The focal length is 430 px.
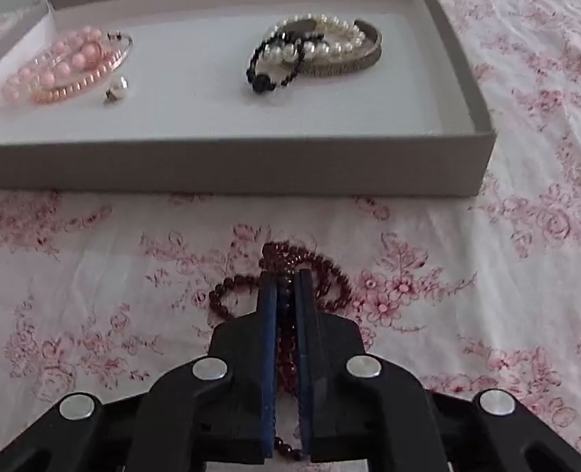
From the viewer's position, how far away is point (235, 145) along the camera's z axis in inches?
6.22

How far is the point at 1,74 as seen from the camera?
26.6 centimetres

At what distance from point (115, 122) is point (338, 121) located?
126mm

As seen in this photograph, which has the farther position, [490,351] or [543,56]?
[543,56]

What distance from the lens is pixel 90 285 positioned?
0.537ft

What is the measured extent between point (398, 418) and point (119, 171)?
15.5 centimetres

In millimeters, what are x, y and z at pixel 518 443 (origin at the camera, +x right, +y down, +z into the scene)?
(38, 37, 60)

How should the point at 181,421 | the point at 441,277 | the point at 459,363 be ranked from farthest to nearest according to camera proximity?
the point at 441,277 > the point at 459,363 > the point at 181,421

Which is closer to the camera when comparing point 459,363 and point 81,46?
point 459,363

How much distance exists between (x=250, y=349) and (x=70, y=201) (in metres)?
0.148

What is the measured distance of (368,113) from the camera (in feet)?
0.691

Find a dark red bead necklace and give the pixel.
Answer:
(327, 280)

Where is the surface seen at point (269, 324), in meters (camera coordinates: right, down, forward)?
(-0.005, 0.021, 0.099)

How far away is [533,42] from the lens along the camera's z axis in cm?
25.1

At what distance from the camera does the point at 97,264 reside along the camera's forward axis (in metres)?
0.169

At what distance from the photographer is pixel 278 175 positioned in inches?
6.68

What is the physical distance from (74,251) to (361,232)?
0.124 meters

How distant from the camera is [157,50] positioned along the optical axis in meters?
0.270
